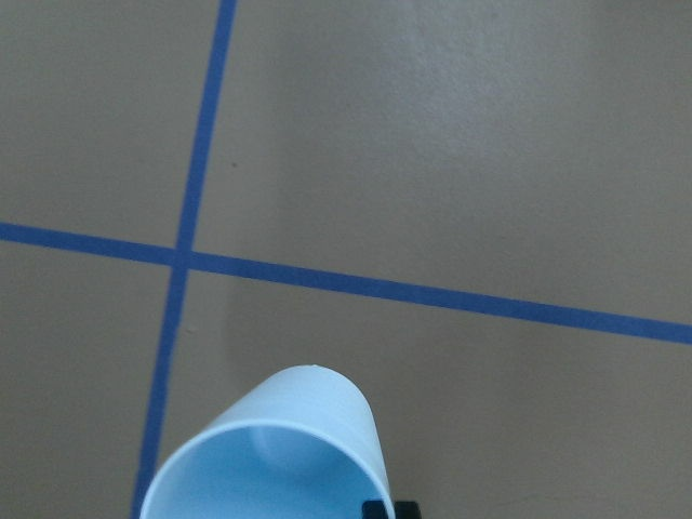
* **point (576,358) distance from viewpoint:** 26.4 centimetres.
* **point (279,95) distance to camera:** 29.2 centimetres.
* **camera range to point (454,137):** 28.3 centimetres.
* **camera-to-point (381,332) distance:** 27.2 centimetres.
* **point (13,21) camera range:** 30.8 centimetres.
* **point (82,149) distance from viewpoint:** 29.5 centimetres.
